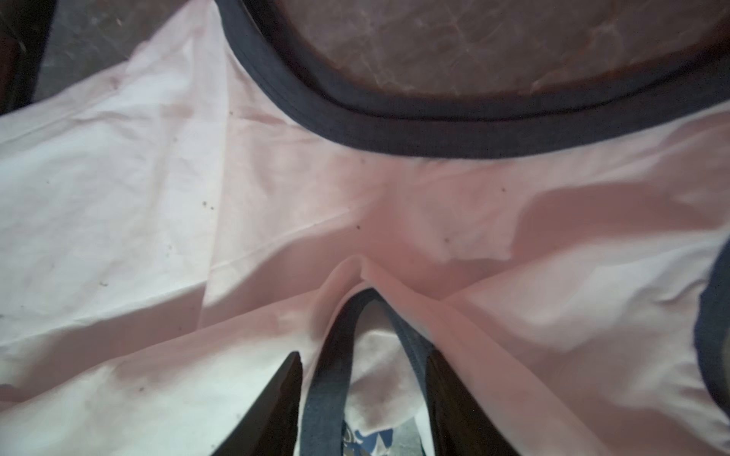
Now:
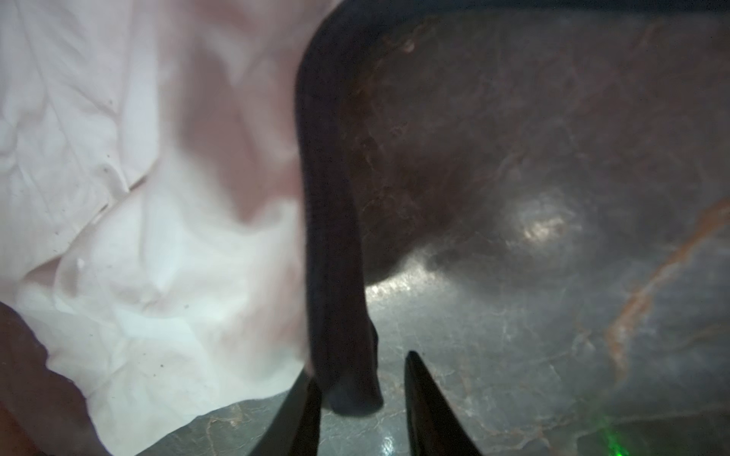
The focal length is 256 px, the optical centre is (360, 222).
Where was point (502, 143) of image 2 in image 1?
out of view
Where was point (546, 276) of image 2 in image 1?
out of view
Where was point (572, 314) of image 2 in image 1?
out of view
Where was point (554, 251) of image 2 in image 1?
out of view
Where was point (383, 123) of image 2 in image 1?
out of view
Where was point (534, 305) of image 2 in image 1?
out of view
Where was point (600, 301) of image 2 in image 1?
out of view
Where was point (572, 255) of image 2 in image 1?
out of view
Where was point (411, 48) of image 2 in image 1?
out of view
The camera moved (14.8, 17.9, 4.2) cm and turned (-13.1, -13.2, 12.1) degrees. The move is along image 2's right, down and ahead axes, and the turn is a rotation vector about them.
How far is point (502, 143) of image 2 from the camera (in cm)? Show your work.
Match in image 1: out of view, so can't triangulate
Depth by eye ≈ 9.8 cm
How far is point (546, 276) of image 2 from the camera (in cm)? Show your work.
Match in image 1: out of view, so can't triangulate
Depth by eye ≈ 10.7 cm
